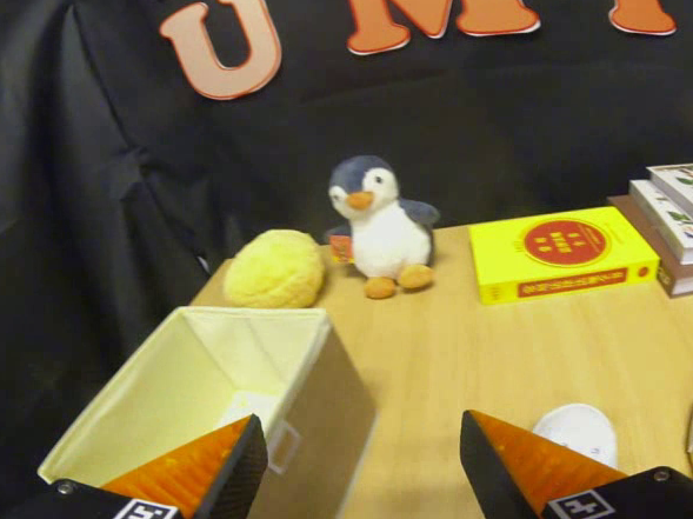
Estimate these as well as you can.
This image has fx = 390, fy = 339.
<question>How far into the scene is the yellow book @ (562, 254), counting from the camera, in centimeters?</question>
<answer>48.5 centimeters or so.</answer>
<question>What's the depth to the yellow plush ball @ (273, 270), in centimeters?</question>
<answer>That's 55.7 centimeters.</answer>
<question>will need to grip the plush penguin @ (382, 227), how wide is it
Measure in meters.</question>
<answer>Just about 0.132 meters.</answer>
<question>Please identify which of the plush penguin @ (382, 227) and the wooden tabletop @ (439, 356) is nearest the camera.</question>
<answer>Going with the wooden tabletop.</answer>
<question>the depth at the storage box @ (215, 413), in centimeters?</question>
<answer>It's 40.6 centimeters away.</answer>
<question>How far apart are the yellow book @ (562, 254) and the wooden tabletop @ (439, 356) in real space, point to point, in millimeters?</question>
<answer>About 240 millimeters.</answer>
